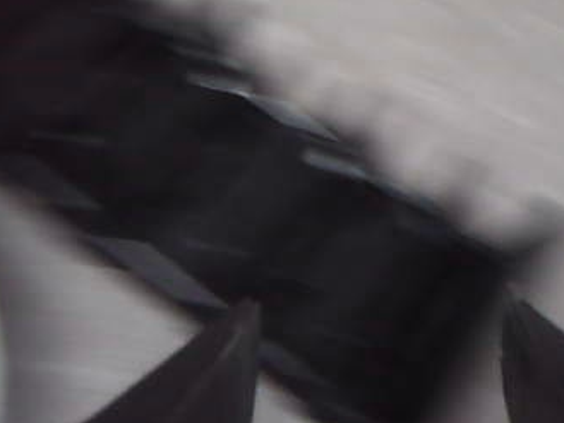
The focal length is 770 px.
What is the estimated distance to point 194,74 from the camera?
38.6 centimetres

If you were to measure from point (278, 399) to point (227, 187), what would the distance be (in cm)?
10.1

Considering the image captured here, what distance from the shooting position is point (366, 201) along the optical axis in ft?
1.272

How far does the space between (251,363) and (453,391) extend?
26.5 cm

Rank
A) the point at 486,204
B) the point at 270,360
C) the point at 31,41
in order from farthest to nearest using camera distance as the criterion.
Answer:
the point at 486,204 → the point at 31,41 → the point at 270,360

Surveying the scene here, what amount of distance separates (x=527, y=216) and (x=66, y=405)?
0.243 m

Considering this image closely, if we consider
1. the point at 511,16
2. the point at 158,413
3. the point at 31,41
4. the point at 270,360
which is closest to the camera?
the point at 158,413

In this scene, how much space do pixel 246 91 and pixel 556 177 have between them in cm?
18.2

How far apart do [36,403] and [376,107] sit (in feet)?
0.721

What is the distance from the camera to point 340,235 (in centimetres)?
37.6

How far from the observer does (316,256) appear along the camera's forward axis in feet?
1.199

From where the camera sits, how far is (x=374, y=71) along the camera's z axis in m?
0.435

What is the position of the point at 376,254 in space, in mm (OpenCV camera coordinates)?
(45, 21, 374)

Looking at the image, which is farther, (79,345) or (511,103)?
(511,103)

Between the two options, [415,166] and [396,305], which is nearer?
[396,305]

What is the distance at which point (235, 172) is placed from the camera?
1.257 ft

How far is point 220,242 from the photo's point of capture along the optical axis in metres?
0.362

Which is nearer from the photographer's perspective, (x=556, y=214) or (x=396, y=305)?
(x=396, y=305)

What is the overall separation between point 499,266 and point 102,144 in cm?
19.1

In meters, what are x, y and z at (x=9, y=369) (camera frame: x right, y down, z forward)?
(-0.109, 0.063, 0.339)

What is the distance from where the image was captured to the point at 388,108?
0.426 m

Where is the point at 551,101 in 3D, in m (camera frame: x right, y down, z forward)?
(0.162, -0.065, 0.448)

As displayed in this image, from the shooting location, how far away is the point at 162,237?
1.179ft
